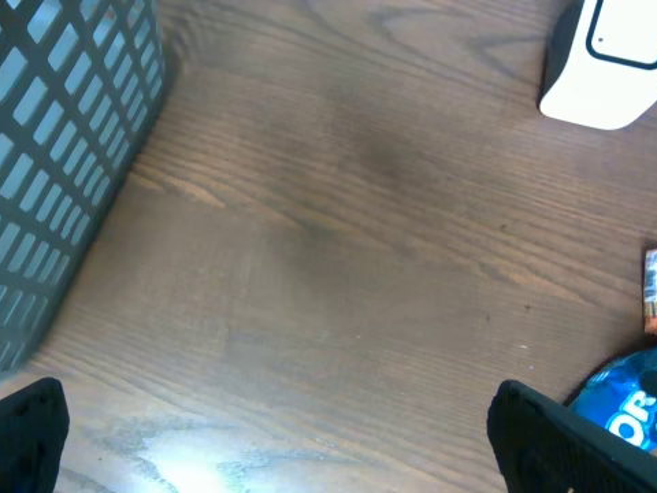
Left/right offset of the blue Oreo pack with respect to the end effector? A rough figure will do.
right: 11 in
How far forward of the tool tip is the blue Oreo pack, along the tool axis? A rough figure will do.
7 in
